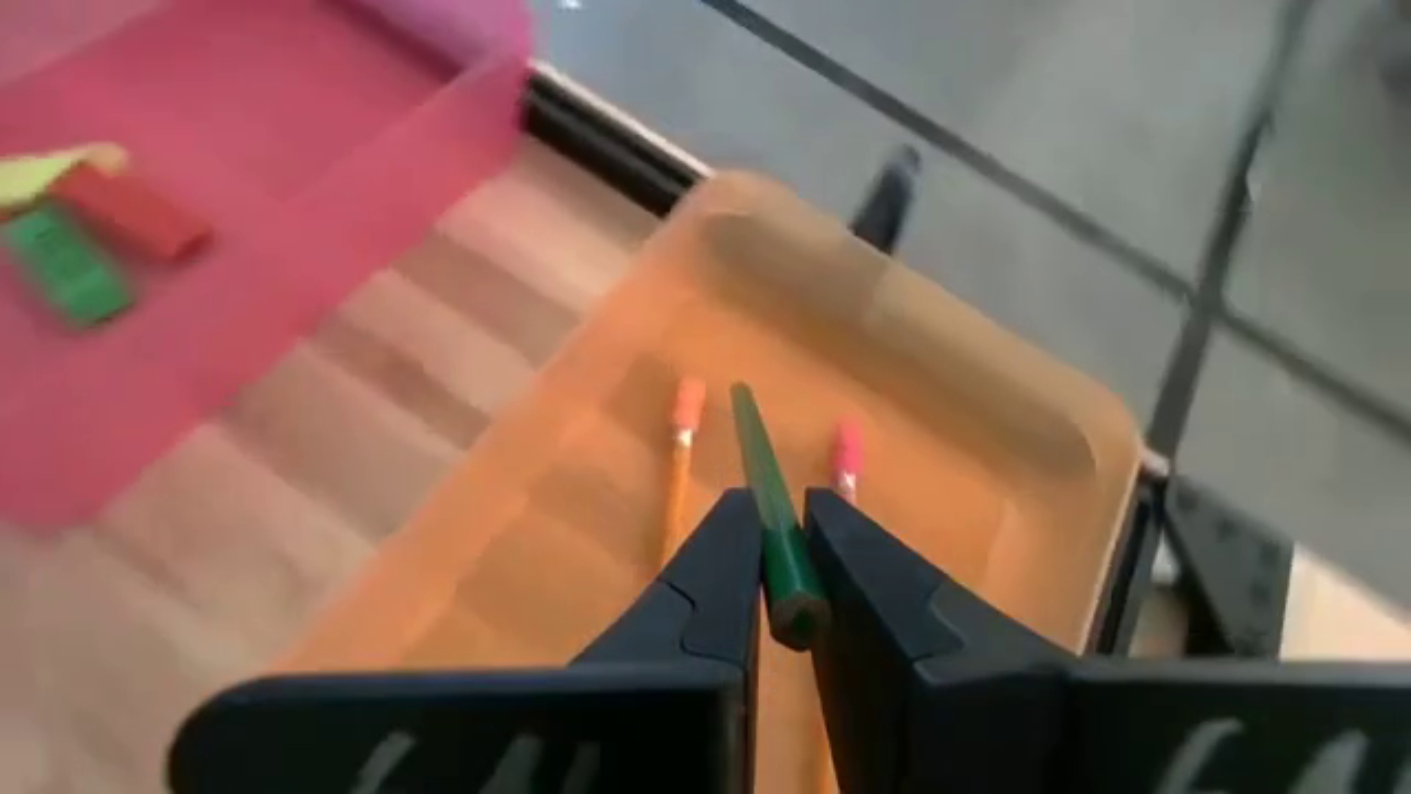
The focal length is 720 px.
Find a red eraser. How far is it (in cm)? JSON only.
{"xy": [115, 201], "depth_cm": 26.7}
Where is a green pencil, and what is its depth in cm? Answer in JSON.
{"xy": [796, 598], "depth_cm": 8.1}
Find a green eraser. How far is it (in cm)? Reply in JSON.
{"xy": [71, 267], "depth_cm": 25.6}
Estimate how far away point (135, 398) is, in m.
0.217
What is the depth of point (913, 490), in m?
0.301
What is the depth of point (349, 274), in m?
0.276
